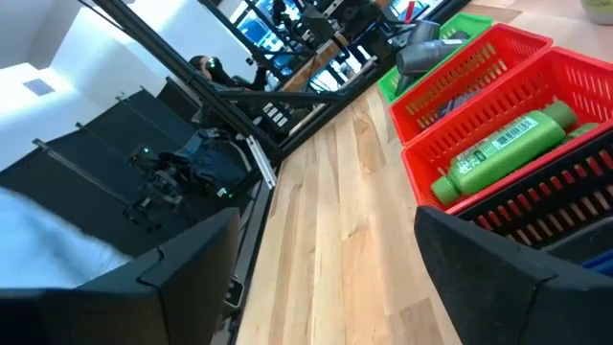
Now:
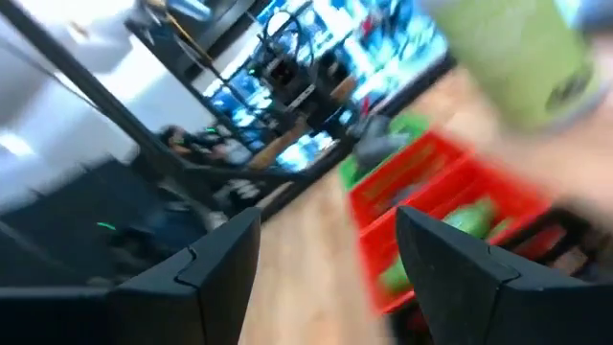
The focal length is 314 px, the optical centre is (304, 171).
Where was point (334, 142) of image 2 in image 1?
[371, 59]
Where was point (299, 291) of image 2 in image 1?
[336, 209]
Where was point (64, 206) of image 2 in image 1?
[108, 139]
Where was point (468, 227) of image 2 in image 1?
[538, 134]
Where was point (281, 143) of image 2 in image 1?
[310, 68]
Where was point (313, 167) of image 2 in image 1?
[348, 87]
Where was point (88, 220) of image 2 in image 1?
[131, 152]
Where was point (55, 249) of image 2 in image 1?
[106, 178]
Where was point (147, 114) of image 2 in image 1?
[175, 44]
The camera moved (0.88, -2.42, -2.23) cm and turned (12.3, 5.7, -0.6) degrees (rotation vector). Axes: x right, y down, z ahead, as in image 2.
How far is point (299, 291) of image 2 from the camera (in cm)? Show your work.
In image 1: (336, 209)
Lens distortion: small
With the camera's turn undone = (336, 209) rotated by (-12.3, -5.7, 0.6) degrees = (305, 280)
Shift in y = 280 − 291 = -11 px
Pixels from centre = 280 − 171 = 109 px
Depth = (focal length × move down − pixels from centre × move ahead) ÷ shift = (314 × (-2.42) − 109 × (-2.23)) ÷ (-11) = (-759.88 − (-243.07)) ÷ (-11) = -516.81 ÷ (-11) = 47.0 cm
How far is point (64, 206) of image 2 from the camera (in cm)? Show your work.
In image 1: (108, 139)
Lens distortion: small
With the camera's turn undone = (108, 139) rotated by (-12.3, -5.7, 0.6) degrees = (61, 204)
Shift in x = 61 − 64 = -3 px, too small to triangulate
Depth ≈ 258.3 cm
